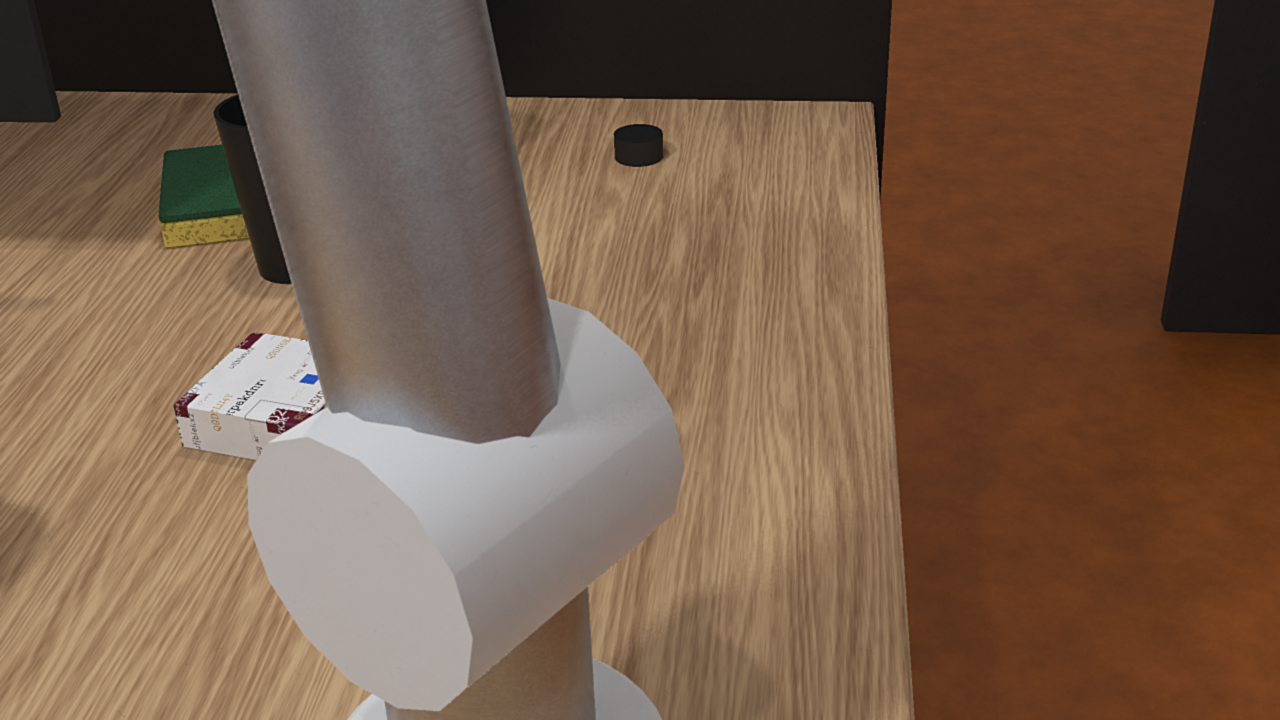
Prompt: Depth estimate for the cap at (638,145), please. [m] Round it. Leave out the unit.
Response: 1.11

Prompt: Quick check: how far is the sponge at (198,198) from the box at (251,397)? [m] Round it. Leave out the unit.
Response: 0.27

Prompt: Could you figure out which of the box at (251,397) and the sponge at (198,198) is farther away?
Response: sponge

Prompt: Quick check: how far is pixel (822,480) from the cap at (638,145)? [m] Round it. Leave out the unit.
Response: 0.41

